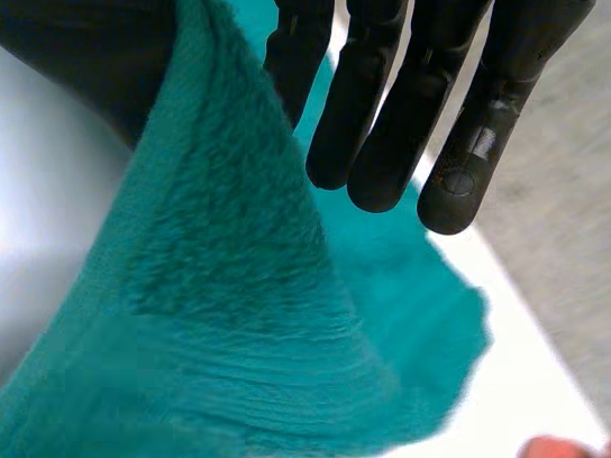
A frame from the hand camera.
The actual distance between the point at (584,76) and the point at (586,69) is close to 0.9 centimeters.
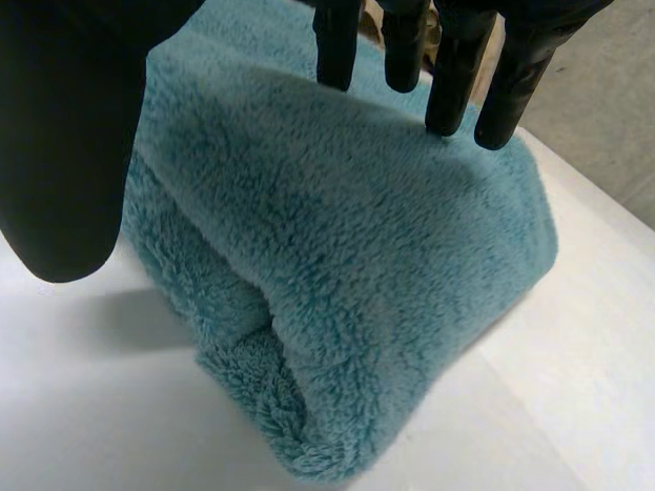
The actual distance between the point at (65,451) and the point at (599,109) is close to 75.1 centimeters.
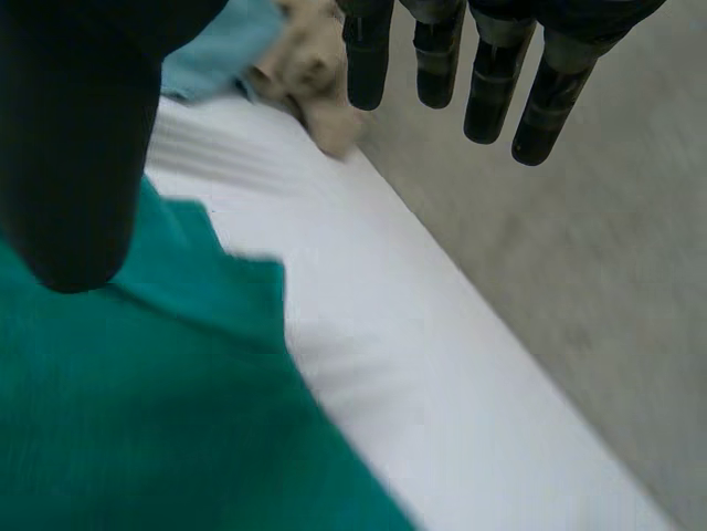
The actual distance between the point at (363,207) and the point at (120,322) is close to 42.8 centimeters.
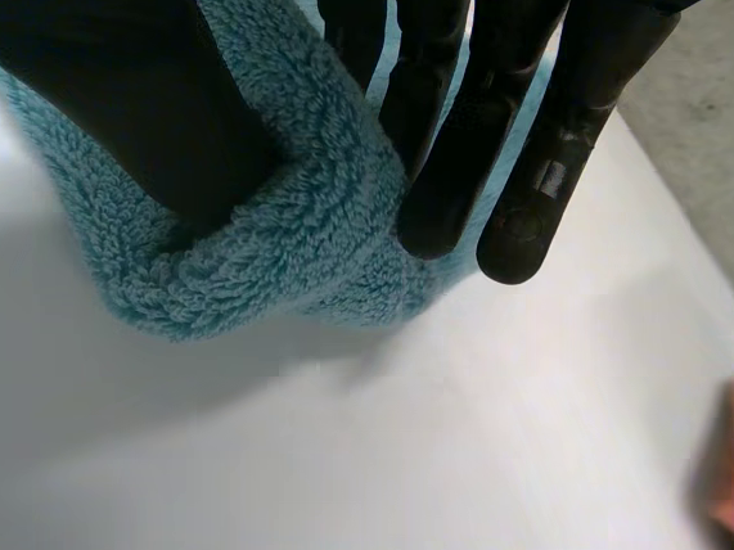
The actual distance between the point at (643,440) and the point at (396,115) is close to 22.8 centimeters.
